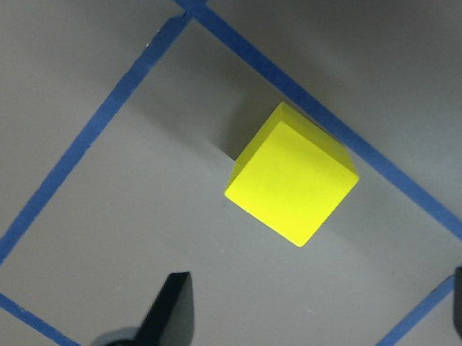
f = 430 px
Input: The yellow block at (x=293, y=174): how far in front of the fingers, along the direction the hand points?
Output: 38 millimetres from the fingertips.
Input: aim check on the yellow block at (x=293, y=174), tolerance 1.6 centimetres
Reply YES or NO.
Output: NO
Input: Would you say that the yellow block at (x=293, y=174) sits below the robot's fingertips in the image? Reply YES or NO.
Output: NO.
